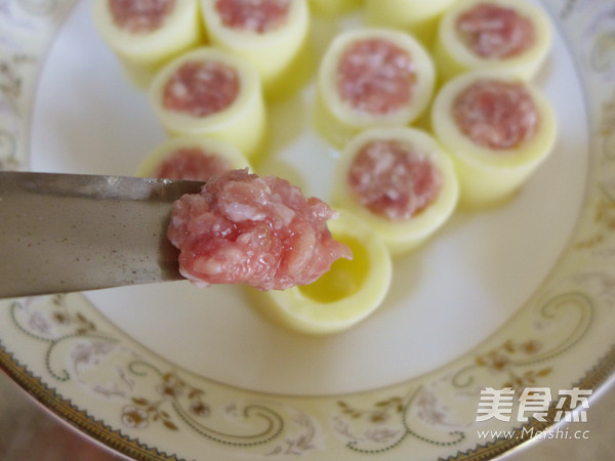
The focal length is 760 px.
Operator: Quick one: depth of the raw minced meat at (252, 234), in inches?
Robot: about 5.9 inches
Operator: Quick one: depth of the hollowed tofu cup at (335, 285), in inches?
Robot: about 7.6 inches
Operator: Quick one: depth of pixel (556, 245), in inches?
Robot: about 8.0 inches
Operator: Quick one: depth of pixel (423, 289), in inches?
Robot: about 8.1 inches
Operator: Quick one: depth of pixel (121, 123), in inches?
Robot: about 8.8 inches
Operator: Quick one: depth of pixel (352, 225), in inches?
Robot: about 7.4 inches
